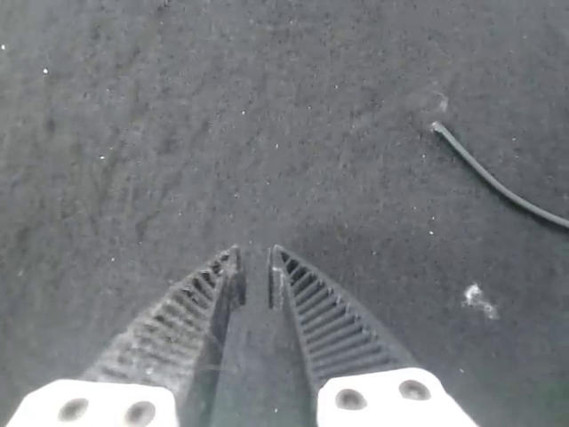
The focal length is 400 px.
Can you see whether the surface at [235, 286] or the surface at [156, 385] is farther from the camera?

Looking at the surface at [235, 286] and the surface at [156, 385], the one further back is the surface at [235, 286].

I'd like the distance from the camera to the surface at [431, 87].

In camera coordinates, the surface at [431, 87] has a depth of 15.6 cm.

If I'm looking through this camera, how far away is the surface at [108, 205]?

The z-distance from the camera to the surface at [108, 205] is 15.8 cm.

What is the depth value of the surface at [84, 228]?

The picture puts the surface at [84, 228] at a depth of 15.7 cm.

